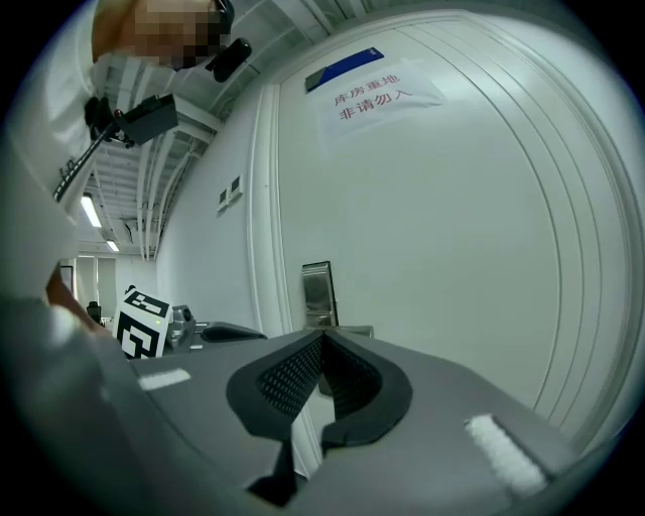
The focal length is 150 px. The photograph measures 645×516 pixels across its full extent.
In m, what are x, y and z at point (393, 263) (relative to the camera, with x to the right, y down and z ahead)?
(0.120, 0.013, 0.246)

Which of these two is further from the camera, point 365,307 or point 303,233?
point 303,233

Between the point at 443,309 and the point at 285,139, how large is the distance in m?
0.57

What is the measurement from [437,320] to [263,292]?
1.259ft

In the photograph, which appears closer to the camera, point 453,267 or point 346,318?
point 453,267

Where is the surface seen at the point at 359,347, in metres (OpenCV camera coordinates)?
(0.021, 0.054, 0.080)

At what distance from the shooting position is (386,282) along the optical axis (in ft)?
0.82

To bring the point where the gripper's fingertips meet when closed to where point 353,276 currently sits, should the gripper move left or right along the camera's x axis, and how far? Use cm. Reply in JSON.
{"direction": "right", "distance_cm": 6.4}

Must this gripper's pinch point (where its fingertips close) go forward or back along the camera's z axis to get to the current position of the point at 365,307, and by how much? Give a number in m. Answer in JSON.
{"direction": "forward", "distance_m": 0.161}

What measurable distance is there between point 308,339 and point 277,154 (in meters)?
0.50

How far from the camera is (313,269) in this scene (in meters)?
0.32

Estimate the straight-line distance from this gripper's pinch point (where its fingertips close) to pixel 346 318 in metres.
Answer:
0.20

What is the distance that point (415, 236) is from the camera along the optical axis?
0.23 m

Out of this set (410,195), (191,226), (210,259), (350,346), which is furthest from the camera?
(191,226)

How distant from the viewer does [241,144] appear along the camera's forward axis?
1.753 feet

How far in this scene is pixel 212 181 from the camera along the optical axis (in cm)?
67.2

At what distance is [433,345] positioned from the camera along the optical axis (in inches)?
7.84

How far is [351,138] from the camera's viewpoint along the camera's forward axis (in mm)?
287

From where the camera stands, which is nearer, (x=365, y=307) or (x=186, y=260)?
(x=365, y=307)

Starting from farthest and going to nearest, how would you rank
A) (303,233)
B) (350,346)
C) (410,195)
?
(303,233) > (410,195) > (350,346)

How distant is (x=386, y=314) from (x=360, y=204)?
210 mm

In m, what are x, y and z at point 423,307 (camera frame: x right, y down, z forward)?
(0.165, 0.086, 0.216)

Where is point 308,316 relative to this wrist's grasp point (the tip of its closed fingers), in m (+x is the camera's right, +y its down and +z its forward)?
(-0.024, 0.079, 0.208)

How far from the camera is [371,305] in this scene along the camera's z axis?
26.2 centimetres

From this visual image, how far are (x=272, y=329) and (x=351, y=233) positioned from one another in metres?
0.31

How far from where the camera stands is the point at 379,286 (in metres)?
0.26

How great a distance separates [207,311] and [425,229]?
92.6 centimetres
